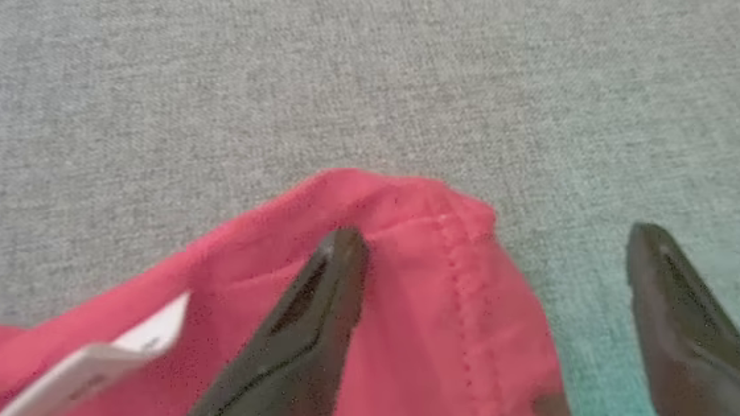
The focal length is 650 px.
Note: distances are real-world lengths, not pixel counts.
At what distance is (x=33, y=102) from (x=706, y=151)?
0.17 metres

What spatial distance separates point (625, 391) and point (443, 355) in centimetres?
4.3

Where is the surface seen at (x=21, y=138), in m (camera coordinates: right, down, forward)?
(-0.087, -0.018, 0.180)

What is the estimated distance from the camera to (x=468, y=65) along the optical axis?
171 mm

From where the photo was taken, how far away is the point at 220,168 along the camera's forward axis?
0.544 feet

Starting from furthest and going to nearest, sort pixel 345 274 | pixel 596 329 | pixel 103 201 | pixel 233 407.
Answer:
pixel 103 201, pixel 596 329, pixel 345 274, pixel 233 407

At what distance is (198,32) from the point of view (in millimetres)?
190

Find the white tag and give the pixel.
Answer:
[61,400]

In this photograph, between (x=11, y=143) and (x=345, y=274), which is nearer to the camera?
(x=345, y=274)

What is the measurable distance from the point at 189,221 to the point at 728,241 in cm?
12.2

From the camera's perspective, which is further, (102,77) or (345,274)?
(102,77)

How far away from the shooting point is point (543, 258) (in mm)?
143

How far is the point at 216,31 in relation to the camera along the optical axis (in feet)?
0.62

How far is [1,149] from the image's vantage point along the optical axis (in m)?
0.18

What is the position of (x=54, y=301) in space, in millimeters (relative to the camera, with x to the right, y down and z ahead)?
(-66, 20, 155)

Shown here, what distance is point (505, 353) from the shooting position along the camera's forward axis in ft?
0.36

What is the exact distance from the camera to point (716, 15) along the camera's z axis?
0.551 ft

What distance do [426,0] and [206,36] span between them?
62 millimetres
